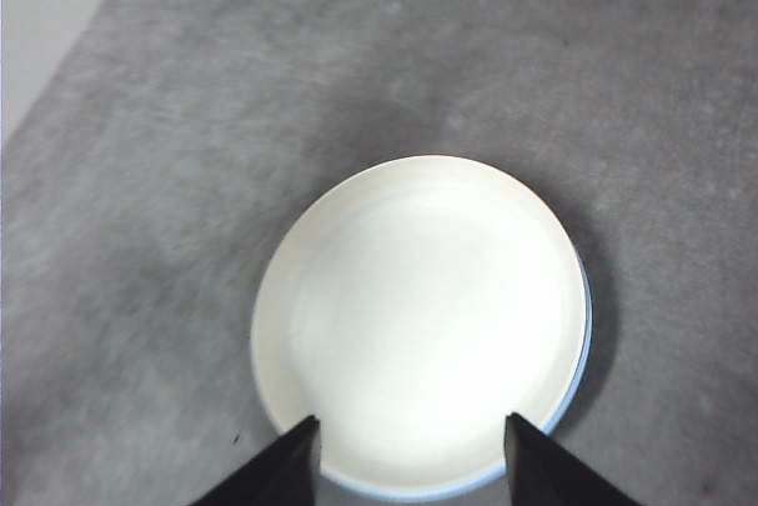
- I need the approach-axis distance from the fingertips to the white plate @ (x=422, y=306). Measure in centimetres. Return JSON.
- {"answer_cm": 22.3}
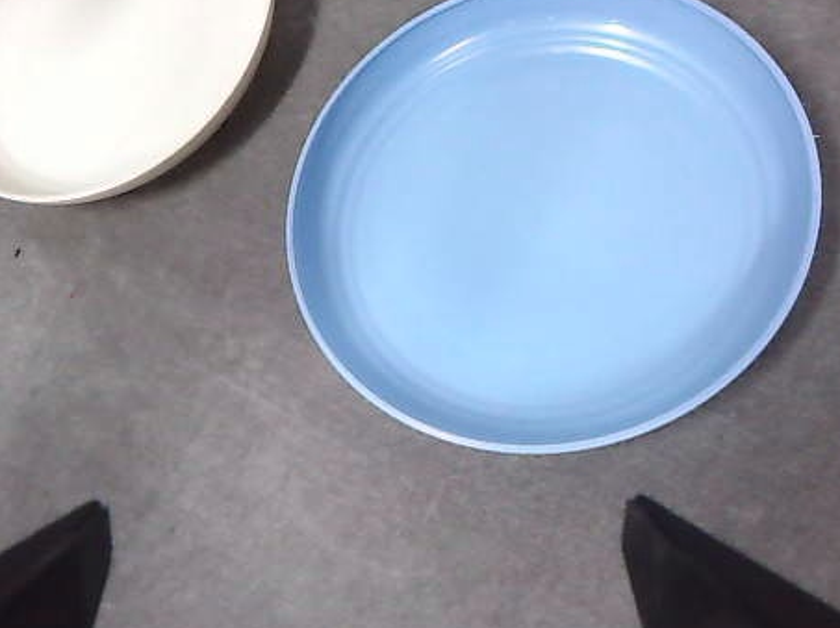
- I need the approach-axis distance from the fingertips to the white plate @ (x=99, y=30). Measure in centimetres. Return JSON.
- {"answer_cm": 35.7}
